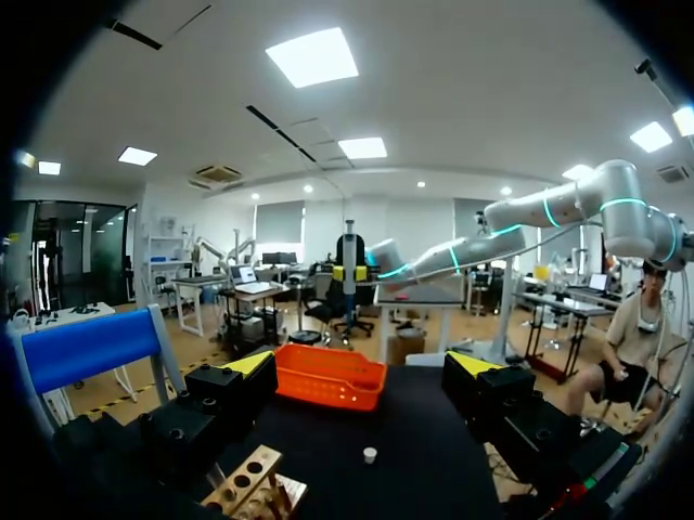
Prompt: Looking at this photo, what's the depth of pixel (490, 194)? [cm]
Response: The depth is 426.4 centimeters.

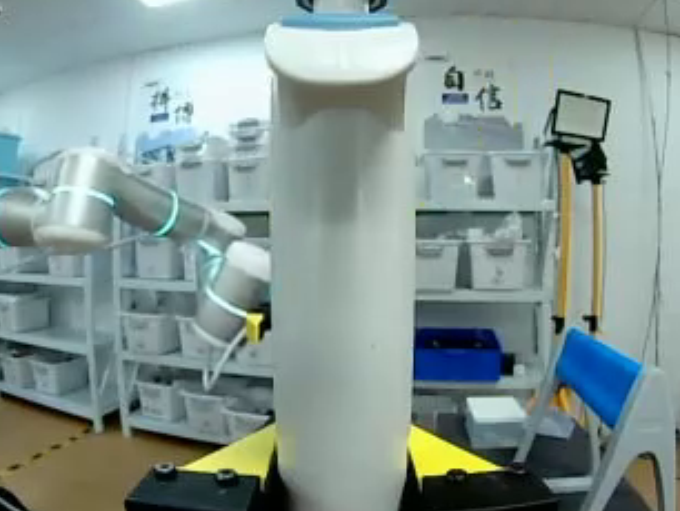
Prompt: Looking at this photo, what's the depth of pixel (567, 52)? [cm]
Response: The depth is 250.0 centimeters.

